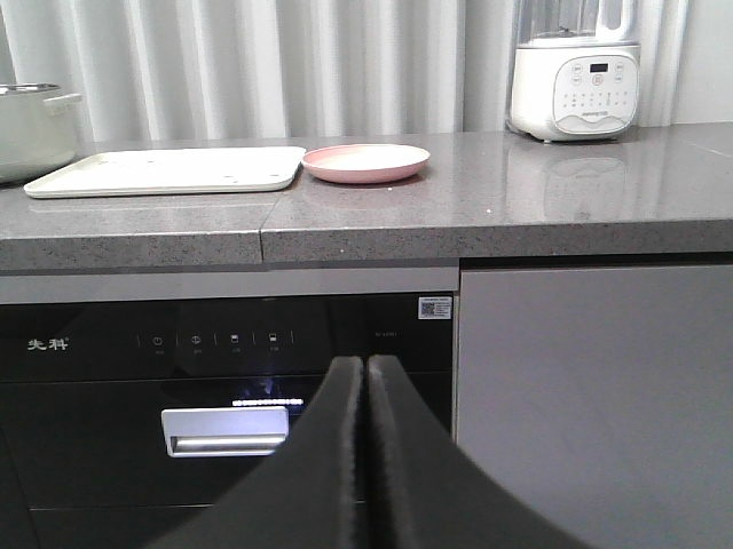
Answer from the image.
Where along the depth axis is pixel (570, 418), counting from the camera?
a: 37 cm
b: 144 cm
c: 73 cm
Answer:
c: 73 cm
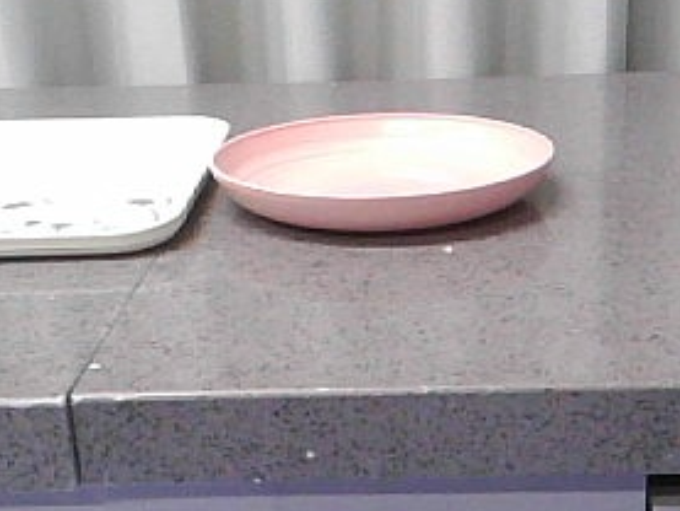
Where along the depth axis is pixel (305, 428), counting from the camera?
a: 25 cm
b: 47 cm
Answer:
b: 47 cm
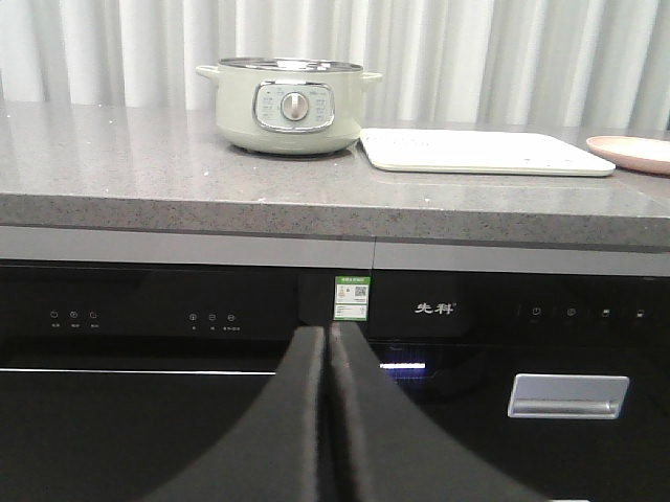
Where along the depth axis is pixel (592, 382), counting from the camera?
a: 73 cm
b: 135 cm
c: 21 cm
d: 39 cm
Answer:
a: 73 cm
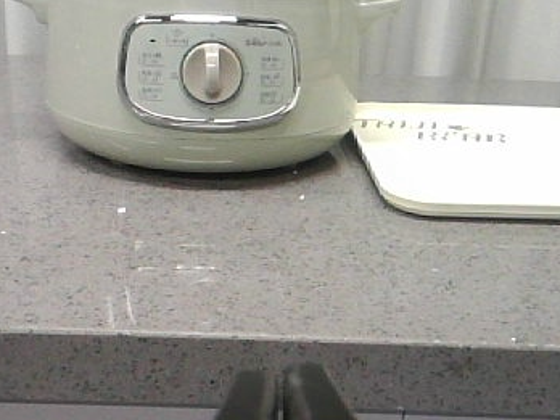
Where along the depth axis is pixel (369, 395), counting from the camera?
a: 39 cm
b: 21 cm
Answer:
a: 39 cm
